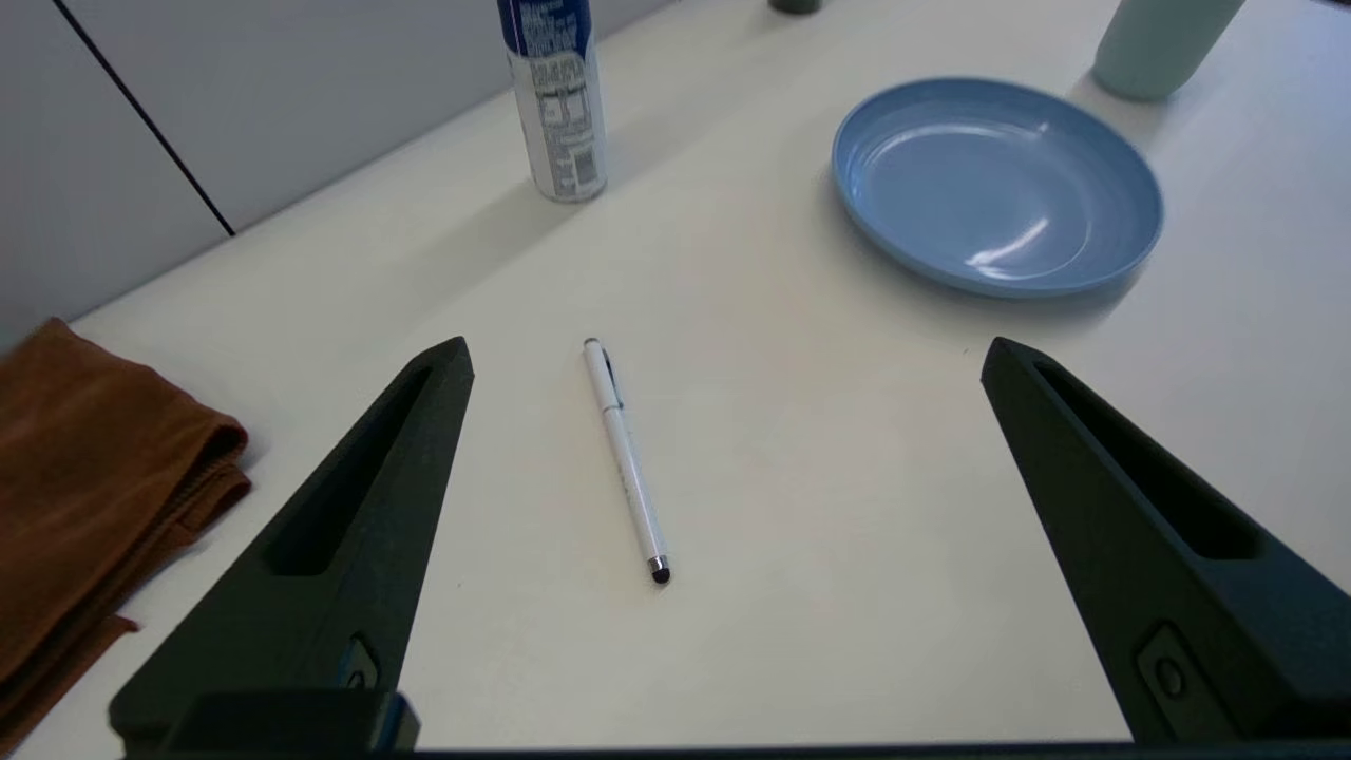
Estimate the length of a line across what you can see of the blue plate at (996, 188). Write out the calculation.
Real size: about 20.0 cm
Opposite edges: (833, 148), (1159, 229)
Apparent size = sqrt((1159 - 833)^2 + (229 - 148)^2) = 336 px
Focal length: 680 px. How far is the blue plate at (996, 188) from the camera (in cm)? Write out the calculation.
Distance from the camera = focal length * real size / apparent size = 680 * 20.0 / 336 = 40.5 cm
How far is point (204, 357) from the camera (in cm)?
37.8
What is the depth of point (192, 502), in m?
0.315
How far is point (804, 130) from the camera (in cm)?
48.8
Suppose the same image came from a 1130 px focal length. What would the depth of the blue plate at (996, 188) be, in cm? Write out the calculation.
Distance from the camera = focal length * real size / apparent size = 1130 * 20.0 / 336 = 67.3 cm
